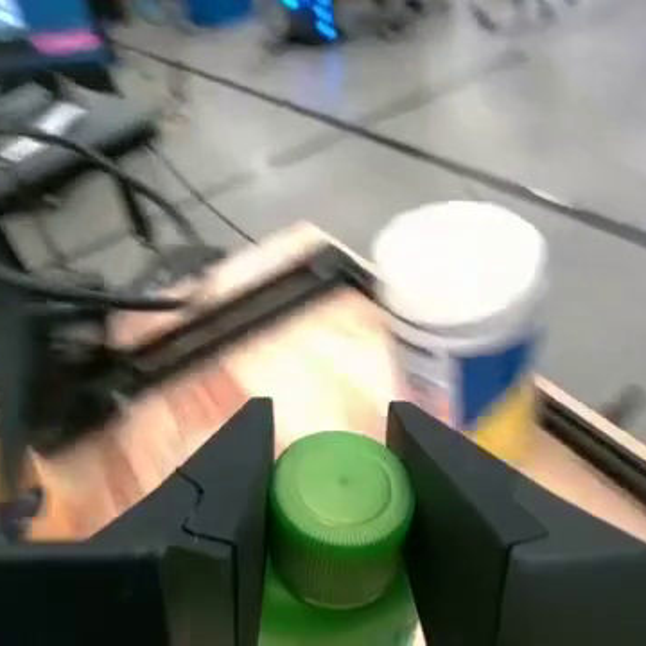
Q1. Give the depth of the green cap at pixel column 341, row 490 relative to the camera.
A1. 85 millimeters

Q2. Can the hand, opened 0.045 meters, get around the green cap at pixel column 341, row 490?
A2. yes

